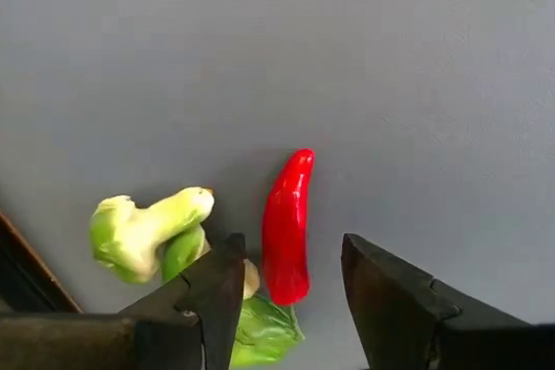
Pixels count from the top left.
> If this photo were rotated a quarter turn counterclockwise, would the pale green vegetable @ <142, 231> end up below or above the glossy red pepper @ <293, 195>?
below
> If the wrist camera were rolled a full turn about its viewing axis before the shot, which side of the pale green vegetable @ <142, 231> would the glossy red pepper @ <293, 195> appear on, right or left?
right
